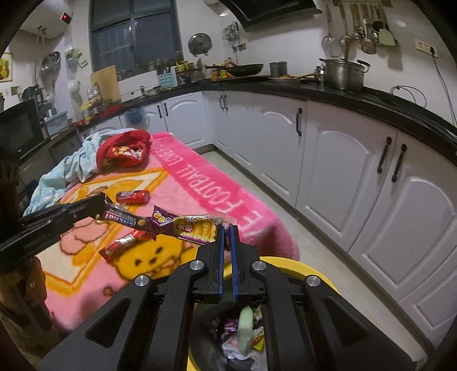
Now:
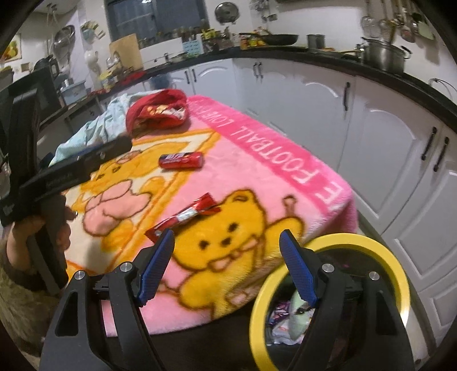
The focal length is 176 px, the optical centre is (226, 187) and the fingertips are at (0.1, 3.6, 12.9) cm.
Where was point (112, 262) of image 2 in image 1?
[78, 273]
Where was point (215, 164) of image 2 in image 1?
[158, 200]
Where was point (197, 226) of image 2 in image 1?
[135, 249]
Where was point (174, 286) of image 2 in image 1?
[115, 291]
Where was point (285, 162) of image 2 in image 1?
[213, 196]
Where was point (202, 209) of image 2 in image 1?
[139, 236]
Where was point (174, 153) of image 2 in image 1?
[128, 191]
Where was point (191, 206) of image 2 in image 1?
[131, 233]
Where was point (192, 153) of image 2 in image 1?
[140, 191]
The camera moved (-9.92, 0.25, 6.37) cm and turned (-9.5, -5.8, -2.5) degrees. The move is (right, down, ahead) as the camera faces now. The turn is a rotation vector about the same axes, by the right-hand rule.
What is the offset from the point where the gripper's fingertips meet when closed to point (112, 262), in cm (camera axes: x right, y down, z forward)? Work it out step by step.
Same point in image 1: (78, 273)
Lens distortion: too large to triangulate
Depth by eye ~ 21.0 cm
Right of the camera ~ -17.6 cm
Down from the camera ~ 11.6 cm
From the fingertips = (right, down, depth) - fingertips = (-17.6, 11.6, 21.0) - (0.1, 3.6, 12.9) = (-17.7, 8.0, 8.1) cm
If I closed now, would that point be between the fingertips? no
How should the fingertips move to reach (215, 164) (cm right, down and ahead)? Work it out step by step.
Same point in image 1: (158, 200)
Lens distortion: too large to triangulate
Depth by eye ~ 33.9 cm
Right of the camera = (x - centre x) * depth / focal length = (215 - 226) * 33.9 / 176 = -2.1 cm
Down from the camera = (y - centre y) * depth / focal length = (164 - 187) * 33.9 / 176 = -4.4 cm
From the fingertips = (right, down, depth) - fingertips = (-2.1, -4.4, 33.9) - (0.1, 3.6, 12.9) = (-2.2, -8.0, 21.0) cm
If I closed now, would that point be between the fingertips? no
